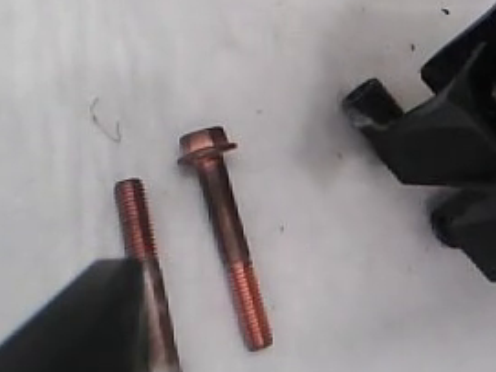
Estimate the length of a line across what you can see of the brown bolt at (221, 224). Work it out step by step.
Physical size ≈ 7.1 cm
Endpoints: (203, 131), (244, 341)
Apparent size = √((244 − 203)² + (341 − 131)²) = 214 px
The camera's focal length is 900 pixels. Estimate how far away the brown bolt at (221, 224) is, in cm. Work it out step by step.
Depth = focal length × physical size / apparent size = 900 × 7.1 / 214 = 29.9 cm
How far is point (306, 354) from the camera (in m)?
0.311
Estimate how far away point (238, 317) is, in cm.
30.0
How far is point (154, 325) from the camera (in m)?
0.281
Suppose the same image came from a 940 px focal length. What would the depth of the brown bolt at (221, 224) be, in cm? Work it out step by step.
Depth = focal length × physical size / apparent size = 940 × 7.1 / 214 = 31.2 cm
